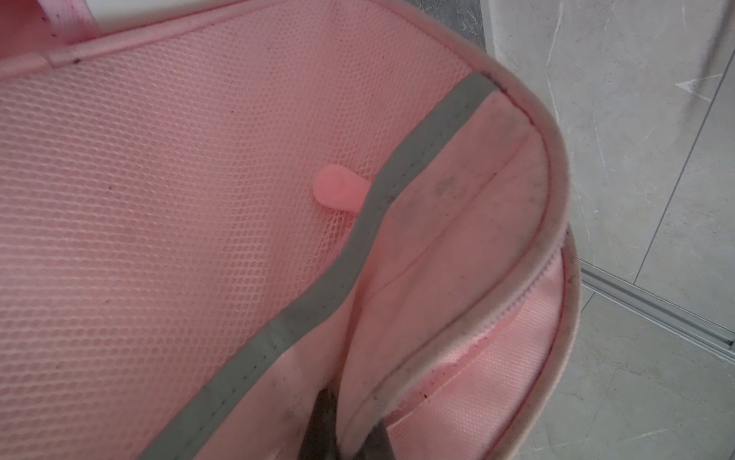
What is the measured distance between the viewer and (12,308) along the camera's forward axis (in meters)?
0.06

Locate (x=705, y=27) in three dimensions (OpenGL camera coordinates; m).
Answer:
(0.310, 0.174, -0.312)

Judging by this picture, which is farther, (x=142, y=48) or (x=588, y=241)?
(x=588, y=241)

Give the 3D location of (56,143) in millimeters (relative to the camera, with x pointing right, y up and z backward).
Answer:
(-75, 19, -71)

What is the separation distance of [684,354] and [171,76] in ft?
2.79

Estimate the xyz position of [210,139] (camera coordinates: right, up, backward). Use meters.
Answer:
(-0.047, 0.025, -0.092)

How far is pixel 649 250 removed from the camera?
56.3 centimetres

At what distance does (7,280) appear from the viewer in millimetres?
60

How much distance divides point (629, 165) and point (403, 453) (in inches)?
21.30

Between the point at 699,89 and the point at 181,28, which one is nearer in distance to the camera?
the point at 181,28

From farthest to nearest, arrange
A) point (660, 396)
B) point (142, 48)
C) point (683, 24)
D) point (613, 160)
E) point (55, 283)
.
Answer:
point (660, 396) → point (613, 160) → point (683, 24) → point (142, 48) → point (55, 283)

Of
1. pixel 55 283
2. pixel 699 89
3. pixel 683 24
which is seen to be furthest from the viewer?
pixel 699 89

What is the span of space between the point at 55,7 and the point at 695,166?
583 mm

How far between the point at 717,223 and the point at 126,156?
638mm

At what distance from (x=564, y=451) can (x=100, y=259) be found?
77.3 cm

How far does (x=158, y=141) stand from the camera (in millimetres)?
85

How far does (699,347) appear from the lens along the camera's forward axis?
1.978 ft

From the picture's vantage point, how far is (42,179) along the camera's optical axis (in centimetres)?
6.7

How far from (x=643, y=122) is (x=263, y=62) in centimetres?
49.1

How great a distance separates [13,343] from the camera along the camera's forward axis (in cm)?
6.0

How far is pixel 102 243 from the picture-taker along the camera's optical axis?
0.07m

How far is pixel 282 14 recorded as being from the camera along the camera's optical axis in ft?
0.36

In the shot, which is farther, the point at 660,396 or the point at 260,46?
the point at 660,396
